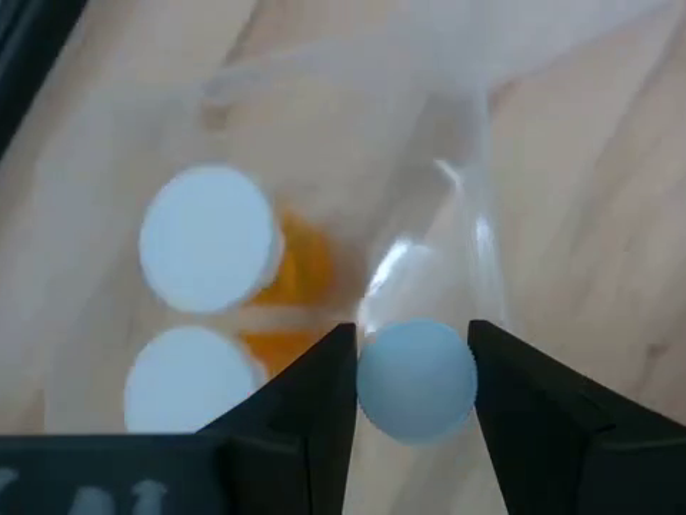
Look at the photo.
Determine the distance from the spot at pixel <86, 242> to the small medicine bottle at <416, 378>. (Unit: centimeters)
About 20.9 cm
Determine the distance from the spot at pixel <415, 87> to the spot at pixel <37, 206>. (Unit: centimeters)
About 20.5 cm
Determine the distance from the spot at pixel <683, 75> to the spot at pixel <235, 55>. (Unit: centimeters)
About 19.7 cm
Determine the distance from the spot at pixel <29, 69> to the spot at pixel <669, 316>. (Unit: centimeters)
About 32.7 cm
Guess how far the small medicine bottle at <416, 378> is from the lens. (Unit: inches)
About 3.8 in
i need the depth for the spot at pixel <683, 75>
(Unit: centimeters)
About 17.4 cm
